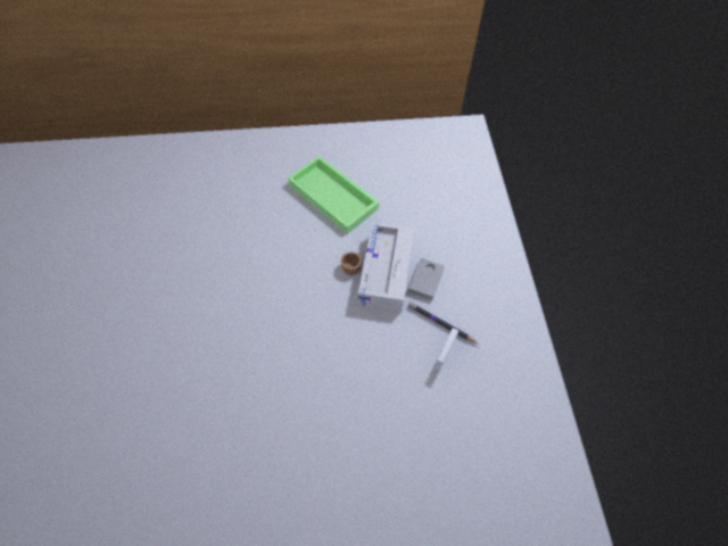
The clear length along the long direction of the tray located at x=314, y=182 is 138 mm.
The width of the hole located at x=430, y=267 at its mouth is 15 mm.
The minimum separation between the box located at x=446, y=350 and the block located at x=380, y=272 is 80 mm.
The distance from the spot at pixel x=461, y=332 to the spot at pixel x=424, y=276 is 104 mm.
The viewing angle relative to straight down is 31 deg.
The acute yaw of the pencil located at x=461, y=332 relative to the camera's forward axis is 56 deg.
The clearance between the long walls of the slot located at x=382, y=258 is 34 mm.
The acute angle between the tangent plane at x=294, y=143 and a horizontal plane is 0 deg.
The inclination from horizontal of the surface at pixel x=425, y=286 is 1 deg.
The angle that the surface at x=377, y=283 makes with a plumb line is 90 deg.
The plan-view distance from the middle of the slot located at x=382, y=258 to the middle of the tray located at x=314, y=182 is 171 mm.
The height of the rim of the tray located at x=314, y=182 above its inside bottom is 14 mm.
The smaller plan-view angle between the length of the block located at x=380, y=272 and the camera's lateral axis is 80 deg.
